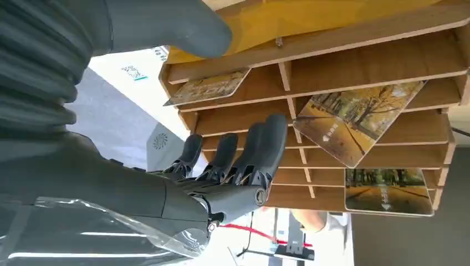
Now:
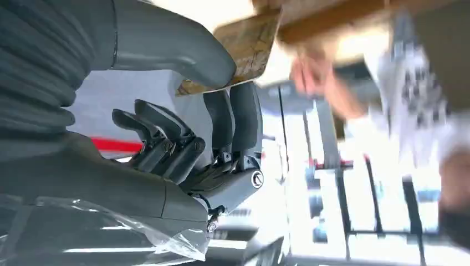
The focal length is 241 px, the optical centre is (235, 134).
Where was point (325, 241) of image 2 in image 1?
out of view
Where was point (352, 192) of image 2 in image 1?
out of view
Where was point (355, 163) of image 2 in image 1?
[316, 252]
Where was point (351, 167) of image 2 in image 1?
[312, 255]
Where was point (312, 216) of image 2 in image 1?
out of view
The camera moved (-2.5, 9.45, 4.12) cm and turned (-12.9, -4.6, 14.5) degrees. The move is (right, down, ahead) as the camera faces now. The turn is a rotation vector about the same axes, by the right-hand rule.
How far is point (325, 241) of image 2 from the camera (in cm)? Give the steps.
In image 1: out of view, so can't triangulate
Estimated depth ≈ 331.5 cm
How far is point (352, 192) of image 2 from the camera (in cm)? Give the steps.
In image 1: out of view, so can't triangulate
Estimated depth ≈ 327.2 cm
